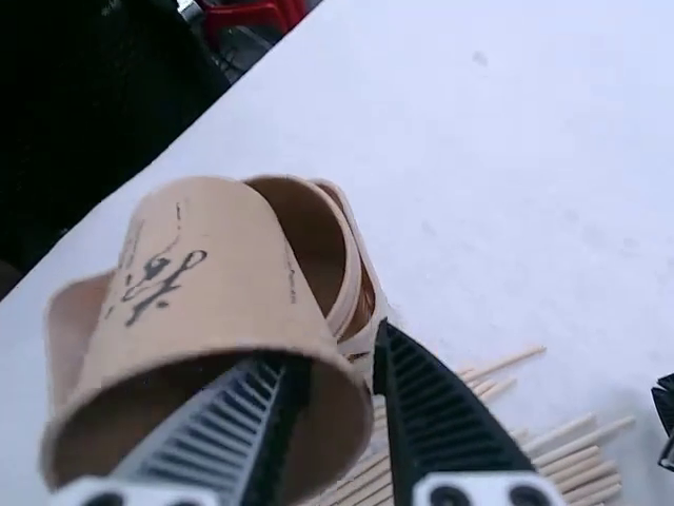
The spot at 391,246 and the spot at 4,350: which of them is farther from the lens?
the spot at 4,350

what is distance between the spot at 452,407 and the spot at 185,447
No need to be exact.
52 mm

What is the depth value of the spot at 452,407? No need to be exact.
98 mm

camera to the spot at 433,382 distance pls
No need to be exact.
105 mm

